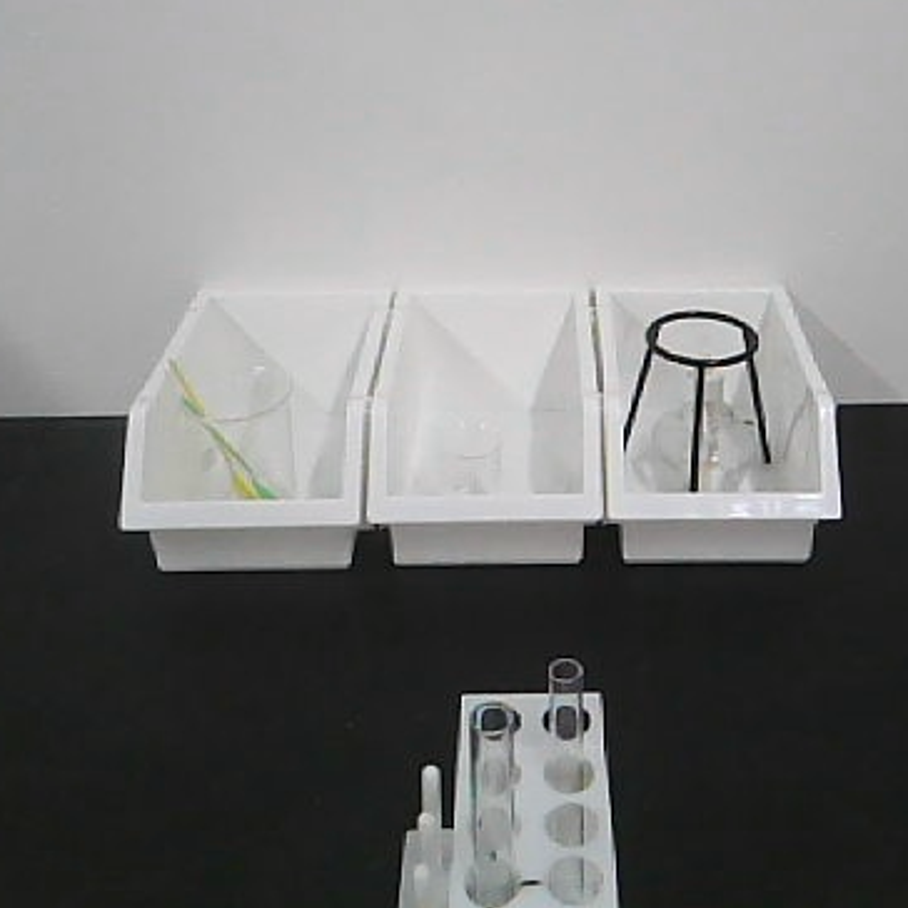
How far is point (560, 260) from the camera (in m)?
0.984
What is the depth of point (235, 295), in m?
0.974
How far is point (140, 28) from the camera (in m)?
0.906
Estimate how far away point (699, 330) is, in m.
0.993
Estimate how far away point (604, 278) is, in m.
0.988
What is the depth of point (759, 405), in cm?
99.0
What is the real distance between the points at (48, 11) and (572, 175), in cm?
40.5
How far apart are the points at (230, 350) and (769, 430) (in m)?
0.434
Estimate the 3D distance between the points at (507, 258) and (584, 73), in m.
0.161
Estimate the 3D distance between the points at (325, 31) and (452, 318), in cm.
24.3
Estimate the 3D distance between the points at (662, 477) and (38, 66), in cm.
56.0
